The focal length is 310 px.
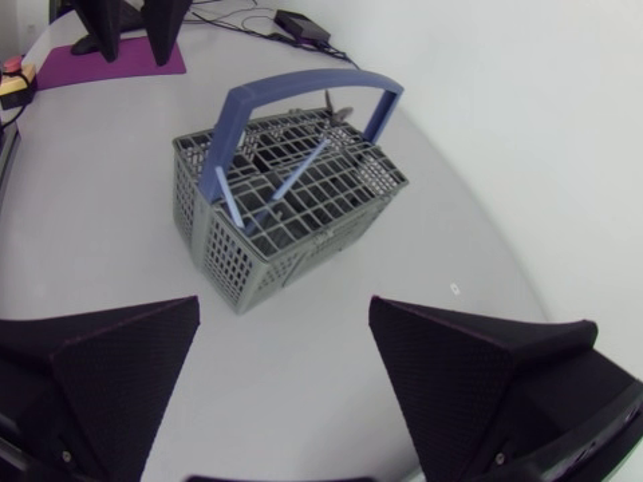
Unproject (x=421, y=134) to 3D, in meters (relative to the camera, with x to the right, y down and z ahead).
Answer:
(0.272, -0.278, 0.748)

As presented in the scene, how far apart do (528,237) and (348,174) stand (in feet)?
1.720

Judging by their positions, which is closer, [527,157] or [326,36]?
[527,157]

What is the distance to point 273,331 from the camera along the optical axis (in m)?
0.305

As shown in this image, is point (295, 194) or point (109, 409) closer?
point (109, 409)

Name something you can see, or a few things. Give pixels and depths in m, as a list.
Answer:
- basket [288,201]: 0.258 m

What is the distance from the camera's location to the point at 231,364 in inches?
10.50

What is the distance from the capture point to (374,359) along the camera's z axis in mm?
330

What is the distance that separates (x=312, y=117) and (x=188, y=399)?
0.336m

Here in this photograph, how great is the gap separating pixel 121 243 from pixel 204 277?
0.104 metres

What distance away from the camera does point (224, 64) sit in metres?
0.591

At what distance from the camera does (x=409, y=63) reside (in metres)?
0.727

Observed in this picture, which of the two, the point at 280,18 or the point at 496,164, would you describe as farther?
the point at 280,18

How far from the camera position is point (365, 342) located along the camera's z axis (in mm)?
340

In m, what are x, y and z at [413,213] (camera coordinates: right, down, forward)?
(0.162, -0.047, 0.519)

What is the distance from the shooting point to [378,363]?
33.0 cm

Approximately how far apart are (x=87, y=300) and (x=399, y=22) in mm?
963

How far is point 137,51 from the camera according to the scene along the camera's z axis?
0.508m
